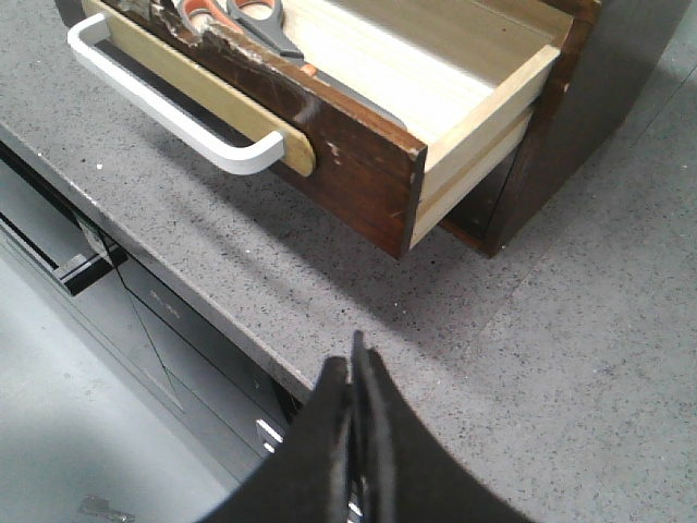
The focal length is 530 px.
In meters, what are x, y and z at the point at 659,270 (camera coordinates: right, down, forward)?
(0.249, 0.017, 0.428)

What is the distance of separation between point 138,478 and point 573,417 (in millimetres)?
1005

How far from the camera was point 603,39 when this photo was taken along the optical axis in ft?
0.979

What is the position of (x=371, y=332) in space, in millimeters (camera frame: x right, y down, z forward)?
(19, 60, 381)

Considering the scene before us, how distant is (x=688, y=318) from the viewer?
0.402m

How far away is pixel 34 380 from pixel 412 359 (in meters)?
1.152

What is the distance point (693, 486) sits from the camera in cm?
32.8

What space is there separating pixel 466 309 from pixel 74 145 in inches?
14.32

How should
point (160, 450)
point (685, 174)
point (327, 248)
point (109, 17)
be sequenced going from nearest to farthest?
point (109, 17) < point (327, 248) < point (685, 174) < point (160, 450)

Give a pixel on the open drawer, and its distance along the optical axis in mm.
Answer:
[361,154], 249 mm

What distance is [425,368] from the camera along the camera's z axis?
36.5cm

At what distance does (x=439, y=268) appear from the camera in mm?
417

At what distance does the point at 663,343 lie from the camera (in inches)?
15.26

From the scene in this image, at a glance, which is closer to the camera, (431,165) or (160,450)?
(431,165)

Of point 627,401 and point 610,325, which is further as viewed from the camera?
point 610,325

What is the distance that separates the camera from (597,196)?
475 mm

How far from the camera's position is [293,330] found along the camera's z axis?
1.247 ft

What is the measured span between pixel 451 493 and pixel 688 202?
51.0cm
